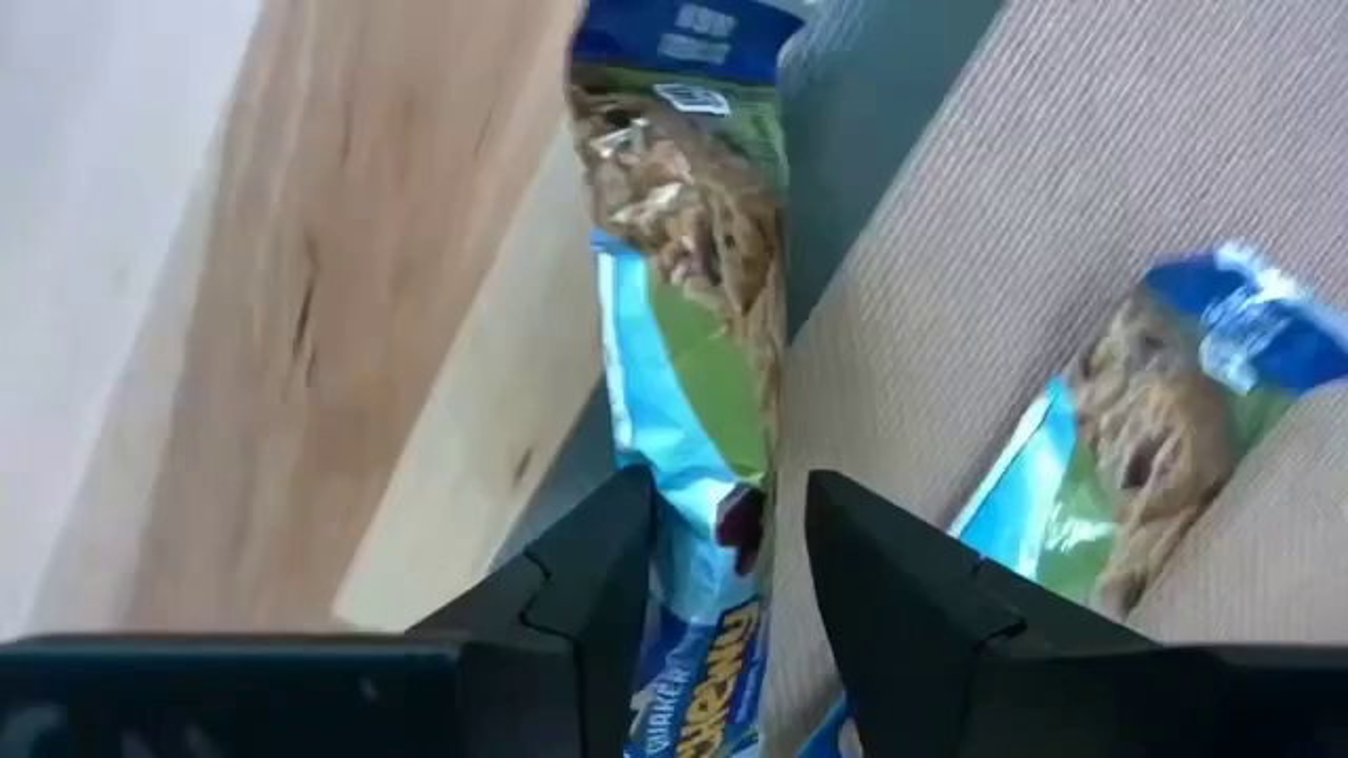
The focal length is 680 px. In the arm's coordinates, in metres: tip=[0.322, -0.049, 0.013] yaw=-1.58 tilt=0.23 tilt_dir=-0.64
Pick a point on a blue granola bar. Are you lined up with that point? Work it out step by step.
Blue granola bar: at (685, 380)
Where the gripper would land: (742, 503)
Offset right in the image ≈ -0.011 m
Offset up in the image ≈ 0.023 m
Image right, in the arm's axes = (cos(yaw), sin(yaw)) = (cos(-1.58), sin(-1.58)) = (-0.009, -1.000)
Image up, in the arm's axes = (-sin(yaw), cos(yaw)) = (1.000, -0.009)
Move = offset right · image right + offset up · image up = -0.011 · (-0.009, -1.000) + 0.023 · (1.000, -0.009) = (0.023, 0.011) m
Target = tip + move = (0.322, -0.049) + (0.023, 0.011) = (0.345, -0.038) m
Distance to move = √(0.023² + 0.011²) = 0.025 m
Lined up (within 0.02 m)? 0.025 ≥ 0.02, so no
